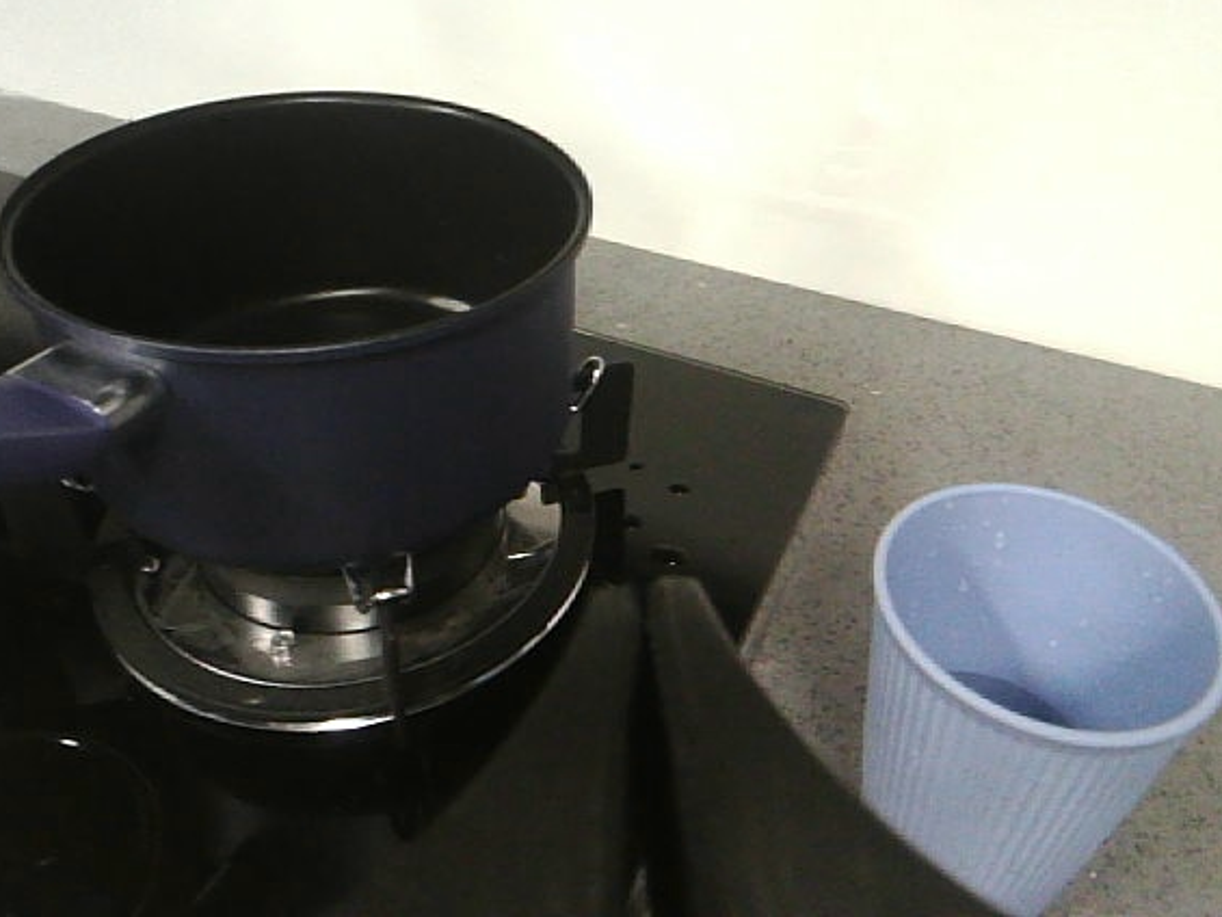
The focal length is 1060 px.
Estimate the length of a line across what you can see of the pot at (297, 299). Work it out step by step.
Real size ~ 14.6 cm
Edges: (21, 299), (570, 357)
Apparent size = sqrt((570 - 21)**2 + (357 - 299)**2) = 552 px
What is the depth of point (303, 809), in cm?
30.9
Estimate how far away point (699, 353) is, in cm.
52.3
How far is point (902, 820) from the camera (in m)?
0.278
